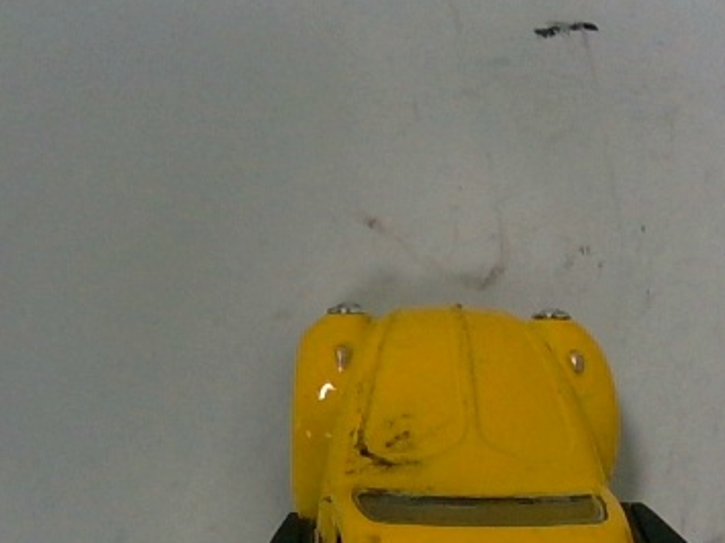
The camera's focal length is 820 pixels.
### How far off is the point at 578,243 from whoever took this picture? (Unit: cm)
14.9 cm

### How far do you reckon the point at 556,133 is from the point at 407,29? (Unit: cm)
3.7 cm

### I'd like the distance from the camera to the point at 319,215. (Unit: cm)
14.6 cm

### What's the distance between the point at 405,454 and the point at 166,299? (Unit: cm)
5.8 cm

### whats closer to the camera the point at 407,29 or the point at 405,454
the point at 405,454

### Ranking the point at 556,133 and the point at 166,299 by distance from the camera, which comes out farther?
the point at 556,133

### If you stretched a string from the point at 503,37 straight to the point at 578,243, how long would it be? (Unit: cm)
4.8 cm

